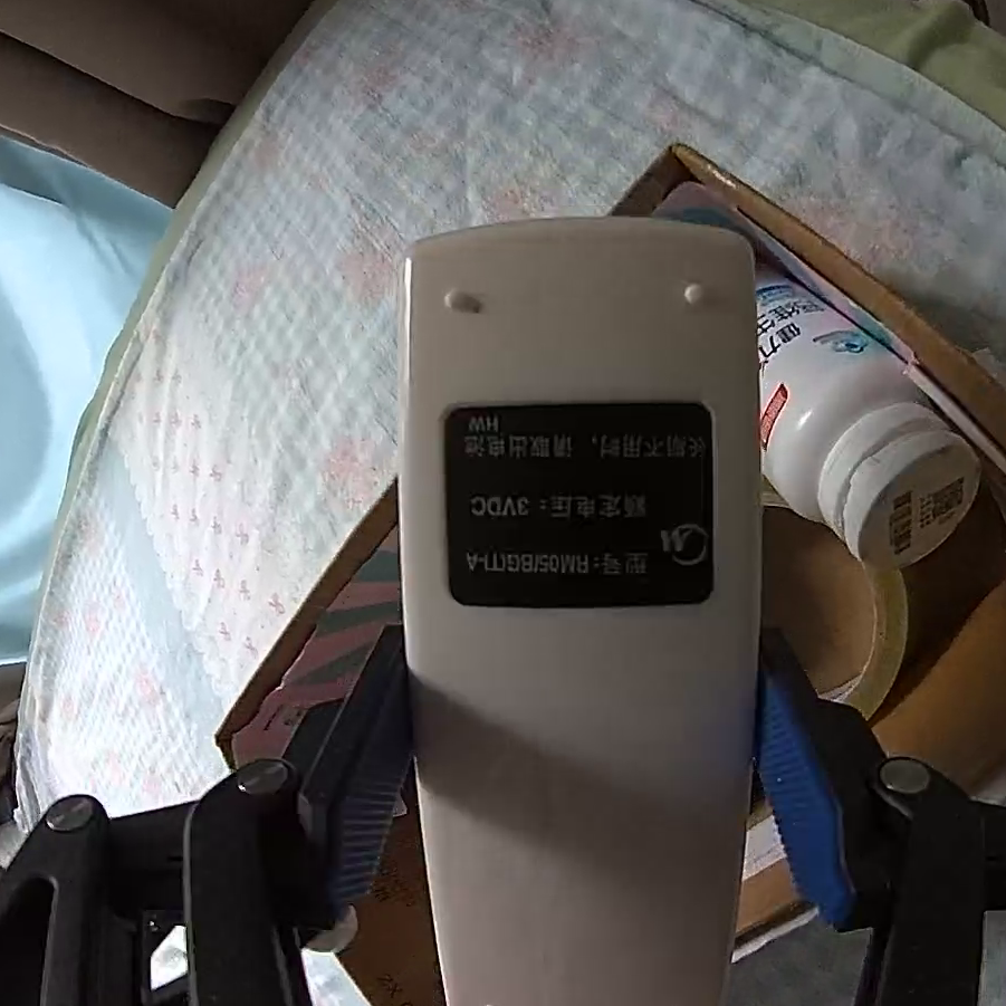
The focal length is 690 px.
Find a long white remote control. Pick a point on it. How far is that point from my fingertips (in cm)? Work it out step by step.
Where the fingertips would meet: at (583, 659), depth ≈ 12.9 cm
Long white remote control: at (576, 601), depth ≈ 10.0 cm
Forward = object depth - fingertip depth = 10.0 - 12.9 = -2.9 cm
Right of the fingertips ≈ -0.1 cm
Down from the fingertips ≈ -1.7 cm
Distance = √(forward² + right² + down²) = √((-2.9)² + (-0.1)² + (-1.7)²) = 3.4 cm
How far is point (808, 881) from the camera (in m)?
0.07
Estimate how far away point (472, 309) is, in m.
0.10
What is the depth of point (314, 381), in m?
0.40
